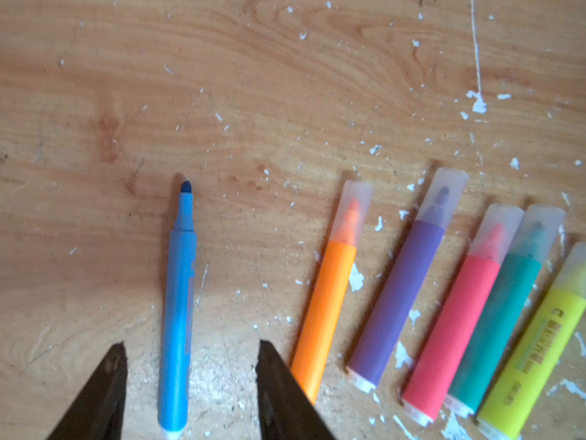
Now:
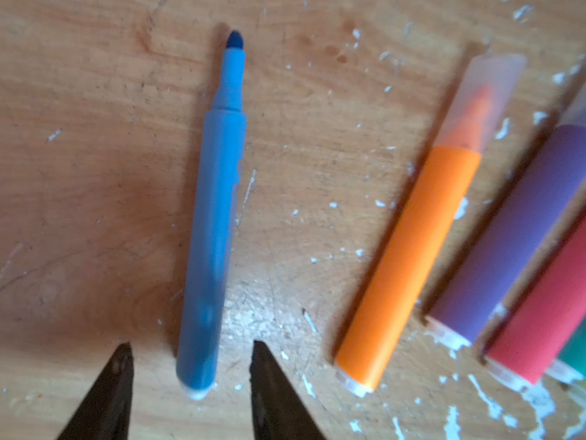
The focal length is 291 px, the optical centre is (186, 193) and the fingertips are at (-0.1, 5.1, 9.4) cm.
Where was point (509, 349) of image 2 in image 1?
[415, 391]
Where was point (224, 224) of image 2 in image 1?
[186, 305]
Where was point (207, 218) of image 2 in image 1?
[173, 302]
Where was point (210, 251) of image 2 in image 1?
[178, 323]
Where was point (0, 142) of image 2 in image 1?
[38, 258]
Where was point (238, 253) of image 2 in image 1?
[200, 324]
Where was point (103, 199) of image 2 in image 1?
[105, 291]
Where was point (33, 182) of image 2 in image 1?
[59, 283]
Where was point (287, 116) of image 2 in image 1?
[226, 227]
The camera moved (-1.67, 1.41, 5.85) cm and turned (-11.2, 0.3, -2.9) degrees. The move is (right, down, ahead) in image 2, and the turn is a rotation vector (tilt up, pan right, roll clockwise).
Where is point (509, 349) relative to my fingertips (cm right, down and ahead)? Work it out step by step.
In image 1: (415, 391)
Lens distortion: small
Corrected for the turn = (415, 391) rotated by (11.2, -0.3, 2.9) degrees = (381, 326)
Parallax in x = 381 − 509 = -128 px
Pixels from centre = 381 − 186 = 195 px
Depth = (focal length × move right − pixels from centre × move ahead) / parallax = (291 × (-1.67) − 195 × 5.85) / (-128) = (-485.97 − 1140.75) / (-128) = -1626.72 / (-128) = 12.7 cm
Right of the camera ≈ 14.1 cm
Down from the camera ≈ 6.4 cm
Offset = (right, down, depth) − fingertips = (14.1, 6.4, 12.7) − (-0.1, 5.1, 9.4) = (14.2, 1.3, 3.3) cm
Would the fingertips close on that exact spot? no
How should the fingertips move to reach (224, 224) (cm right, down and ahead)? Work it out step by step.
In image 1: (186, 305)
Lens distortion: small
Corrected for the turn = (186, 305) rotated by (11.2, -0.3, 2.9) degrees = (181, 243)
Parallax in x = 181 − 224 = -43 px
Pixels from centre = 181 − 186 = -5 px
Depth = (focal length × move right − pixels from centre × move ahead) / parallax = (291 × (-1.67) − (-5) × 5.85) / (-43) = (-485.97 − (-29.25)) / (-43) = -456.72 / (-43) = 10.6 cm
Right of the camera = (x − centre x) × depth / focal length = (224 − 186) × 10.6 / 291 = 1.4 cm
Down from the camera = (y − centre y) × depth / focal length = (224 − 193) × 10.6 / 291 = 1.1 cm
Offset = (right, down, depth) − fingertips = (1.4, 1.1, 10.6) − (-0.1, 5.1, 9.4) = (1.5, -4.0, 1.2) cm
Would the fingertips close on that exact spot? no
